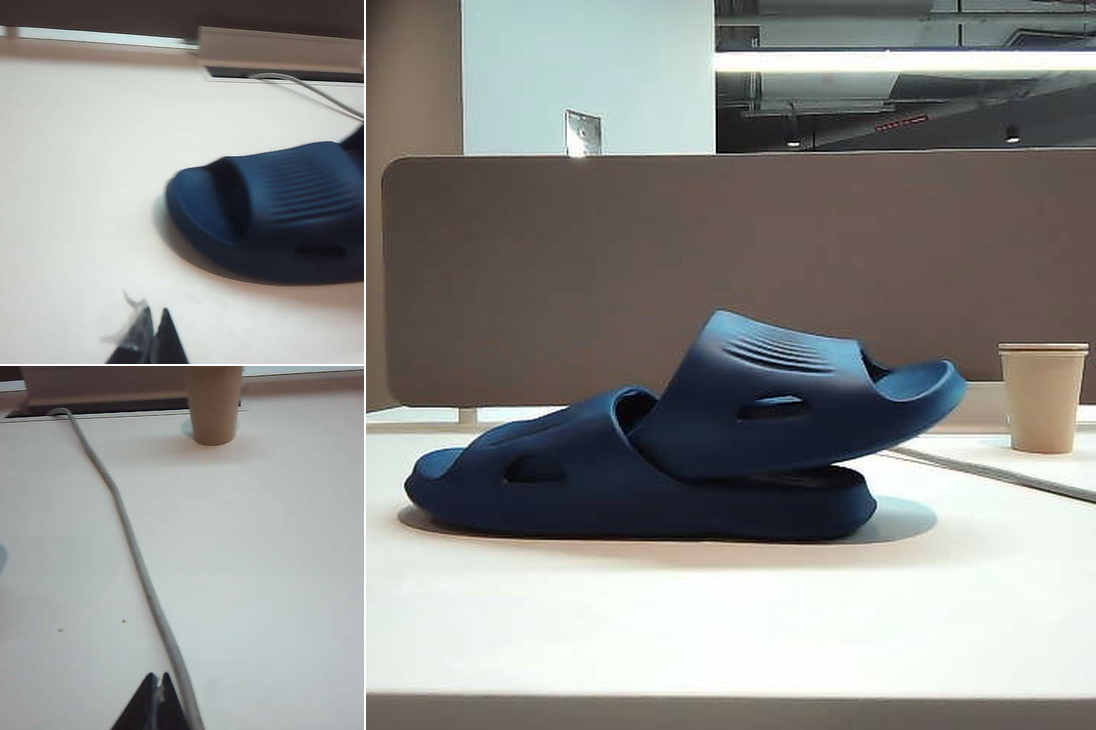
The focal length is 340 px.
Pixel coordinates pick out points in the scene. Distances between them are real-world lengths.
Prompt: How much is the distance from pixel (311, 388) to pixel (339, 605)? No need to be exact.
Response: Somewhere around 43 cm.

Prompt: Does the camera see pixel (339, 605) from a shorter distance than pixel (124, 567)? Reply YES or NO.
Response: YES

Prompt: Judging from the image, how far is pixel (232, 588) from pixel (143, 556)? No need to be exact.
Response: Approximately 8 cm.

Prompt: What depth does the camera see pixel (311, 388) at? No need to be exact.
Response: Estimated at 53 cm.

Prompt: Estimate the true distance between pixel (124, 567) and pixel (26, 604). No need to be exact.
Response: About 7 cm apart.

